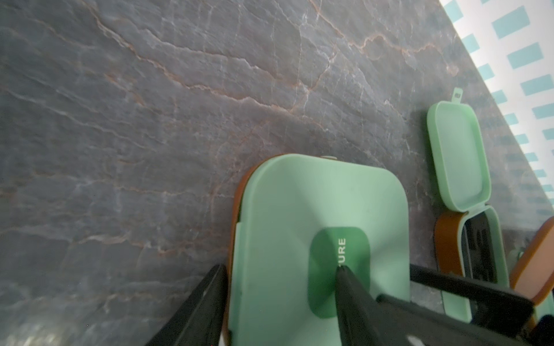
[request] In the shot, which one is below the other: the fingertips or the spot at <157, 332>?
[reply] The spot at <157, 332>.
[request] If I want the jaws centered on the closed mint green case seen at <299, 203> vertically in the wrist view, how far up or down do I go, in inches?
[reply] Up by 1.3 inches.
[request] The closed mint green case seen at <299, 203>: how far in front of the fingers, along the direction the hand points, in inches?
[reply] 0.5 inches.
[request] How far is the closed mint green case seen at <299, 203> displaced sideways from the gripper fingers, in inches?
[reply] Right by 0.4 inches.
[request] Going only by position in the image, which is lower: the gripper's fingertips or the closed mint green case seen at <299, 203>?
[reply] The gripper's fingertips.
